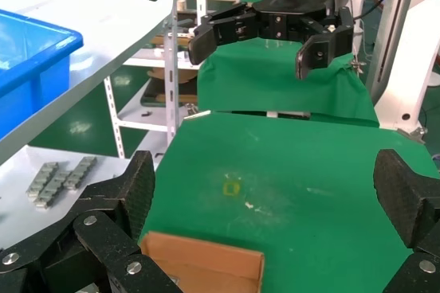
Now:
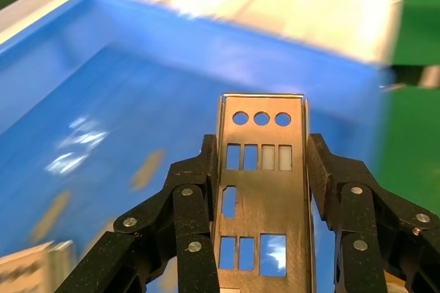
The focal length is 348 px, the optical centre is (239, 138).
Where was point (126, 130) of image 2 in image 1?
out of view
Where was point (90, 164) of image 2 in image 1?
out of view
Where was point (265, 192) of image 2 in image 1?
out of view
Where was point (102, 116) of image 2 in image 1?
out of view
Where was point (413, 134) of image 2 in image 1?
[210, 149]
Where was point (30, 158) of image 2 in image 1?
out of view
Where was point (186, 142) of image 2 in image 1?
out of view
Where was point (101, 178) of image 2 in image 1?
out of view
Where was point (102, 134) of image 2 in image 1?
out of view
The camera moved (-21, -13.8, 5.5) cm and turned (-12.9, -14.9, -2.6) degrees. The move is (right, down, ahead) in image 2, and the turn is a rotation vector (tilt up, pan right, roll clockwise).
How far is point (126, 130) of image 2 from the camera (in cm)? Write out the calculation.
In image 1: out of view, so can't triangulate
Depth ~ 31.5 cm
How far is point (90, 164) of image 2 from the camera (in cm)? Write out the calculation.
In image 1: out of view, so can't triangulate
Depth ~ 29.2 cm
